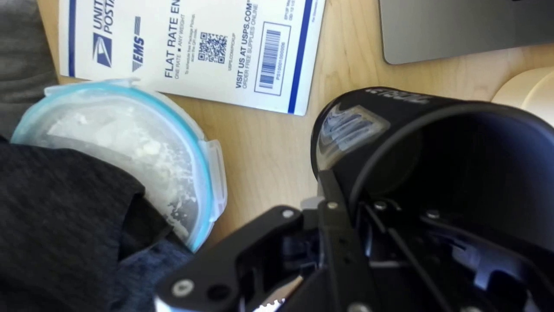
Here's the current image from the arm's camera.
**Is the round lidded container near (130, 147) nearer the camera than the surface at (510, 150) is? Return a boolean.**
False

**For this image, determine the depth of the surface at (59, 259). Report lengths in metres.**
0.205 metres

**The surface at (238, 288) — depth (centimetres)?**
8.7 centimetres

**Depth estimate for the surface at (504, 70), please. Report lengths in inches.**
11.7 inches

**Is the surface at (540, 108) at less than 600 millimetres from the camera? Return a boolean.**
True

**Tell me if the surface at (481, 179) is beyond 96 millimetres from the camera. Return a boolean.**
True

